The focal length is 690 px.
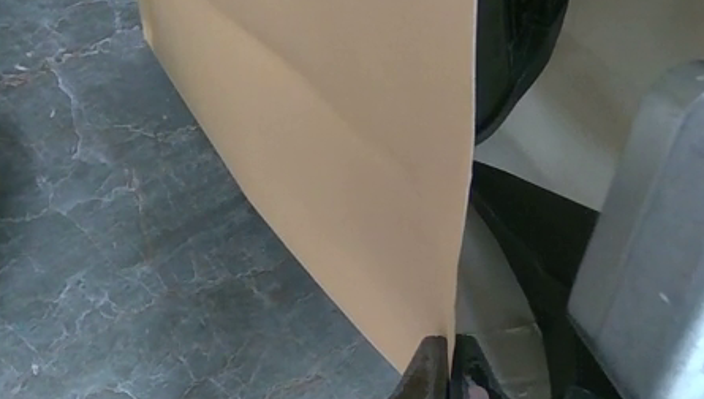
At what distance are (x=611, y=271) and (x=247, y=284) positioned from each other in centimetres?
24.8

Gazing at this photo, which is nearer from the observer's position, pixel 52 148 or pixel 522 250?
pixel 522 250

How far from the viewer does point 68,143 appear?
313 millimetres

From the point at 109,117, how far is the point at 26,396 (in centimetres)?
12.1

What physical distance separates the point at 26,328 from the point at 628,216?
268mm

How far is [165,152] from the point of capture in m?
0.324

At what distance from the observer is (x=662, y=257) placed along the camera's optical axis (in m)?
0.077

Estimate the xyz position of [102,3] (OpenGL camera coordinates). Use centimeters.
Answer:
(-10.8, 8.5, -33.2)

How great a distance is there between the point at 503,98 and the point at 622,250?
0.167 metres

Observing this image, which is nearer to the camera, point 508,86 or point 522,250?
point 522,250

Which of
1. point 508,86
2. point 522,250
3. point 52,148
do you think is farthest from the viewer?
point 52,148

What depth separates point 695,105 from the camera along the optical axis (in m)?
0.075

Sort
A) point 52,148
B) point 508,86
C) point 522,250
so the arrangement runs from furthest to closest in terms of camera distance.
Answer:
point 52,148 > point 508,86 > point 522,250

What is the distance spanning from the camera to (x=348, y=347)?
328 mm

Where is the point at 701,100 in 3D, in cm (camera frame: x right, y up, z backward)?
(4.0, 1.2, -7.5)

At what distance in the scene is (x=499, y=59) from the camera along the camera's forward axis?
0.233 m

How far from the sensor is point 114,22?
332 mm

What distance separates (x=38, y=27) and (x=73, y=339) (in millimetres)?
133

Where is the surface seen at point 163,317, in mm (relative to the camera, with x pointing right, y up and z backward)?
(-80, -52, -307)

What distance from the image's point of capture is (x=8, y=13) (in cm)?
31.8

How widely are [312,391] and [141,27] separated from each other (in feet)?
0.598

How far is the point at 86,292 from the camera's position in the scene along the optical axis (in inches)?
11.82
